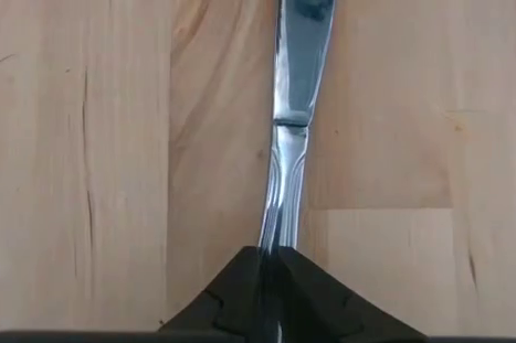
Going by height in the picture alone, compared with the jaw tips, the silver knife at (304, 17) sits higher.
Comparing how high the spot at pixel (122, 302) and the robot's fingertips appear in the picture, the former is lower.
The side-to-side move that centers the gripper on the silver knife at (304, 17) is 6 millimeters right.
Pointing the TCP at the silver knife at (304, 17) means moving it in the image up.
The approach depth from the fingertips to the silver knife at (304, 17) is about 5 millimeters.
